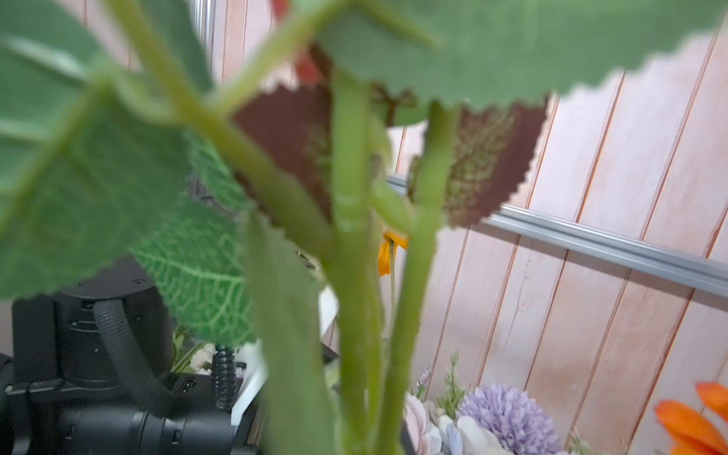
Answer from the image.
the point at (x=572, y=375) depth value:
53.3 cm
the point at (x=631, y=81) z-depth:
45.0 cm
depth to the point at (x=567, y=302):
52.3 cm
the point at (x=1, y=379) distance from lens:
20.5 cm
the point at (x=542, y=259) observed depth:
53.2 cm
